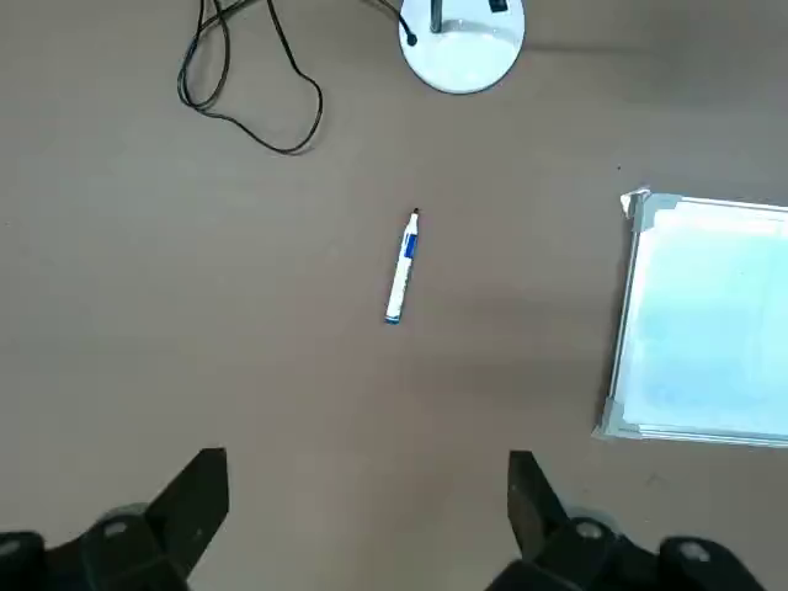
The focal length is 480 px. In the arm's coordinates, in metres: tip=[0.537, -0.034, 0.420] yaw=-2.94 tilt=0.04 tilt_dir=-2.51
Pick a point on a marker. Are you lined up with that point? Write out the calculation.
Marker: at (403, 267)
Spot straight below the gripper: (383, 306)
Error right in the image: about 0.024 m
Error up in the image: about 0.046 m
Image right, in the arm's axes = (cos(yaw), sin(yaw)) = (cos(-2.94), sin(-2.94)) = (-0.980, -0.200)
Image up, in the arm's axes = (-sin(yaw), cos(yaw)) = (0.200, -0.980)
Move = error right * image right + error up * image up = 0.024 * (-0.980, -0.200) + 0.046 * (0.200, -0.980) = (-0.014, -0.050) m
Target = tip + move = (0.537, -0.034) + (-0.014, -0.050) = (0.523, -0.084) m
Length of the move = sqrt((-0.014)^2 + (-0.050)^2) = 0.052 m
Lined up (within 0.02 m)? 0.052 >= 0.02, so no
